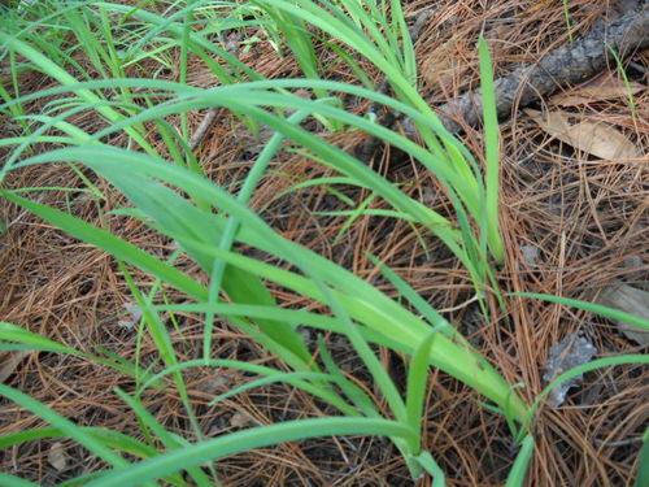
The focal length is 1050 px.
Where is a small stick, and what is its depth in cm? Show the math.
Pixel: (203, 129)
Endpoints: (191, 148), (214, 108)
Size in pixels = √((214 - 191)² + (148 - 108)²) = 46 px
True size ≈ 4.0 cm
Depth = focal length × true size / size in pixels = 1050 × 4.0 / 46 = 91.3 cm
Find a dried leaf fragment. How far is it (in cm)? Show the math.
Pixel: (586, 135)
Endpoints: (525, 111), (640, 155)
Size in pixels = √((640 - 525)² + (155 - 111)²) = 123 px
True size ≈ 9.2 cm
Depth = focal length × true size / size in pixels = 1050 × 9.2 / 123 = 78.5 cm
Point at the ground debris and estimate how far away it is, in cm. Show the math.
Pixel: (566, 361)
Endpoints: (548, 404), (580, 334)
Size in pixels = √((580 - 548)² + (404 - 334)²) = 77 px
True size ≈ 5.0 cm
Depth = focal length × true size / size in pixels = 1050 × 5.0 / 77 = 68.2 cm
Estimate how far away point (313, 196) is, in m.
0.802
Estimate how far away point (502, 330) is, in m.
0.701
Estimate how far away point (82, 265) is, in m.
0.857
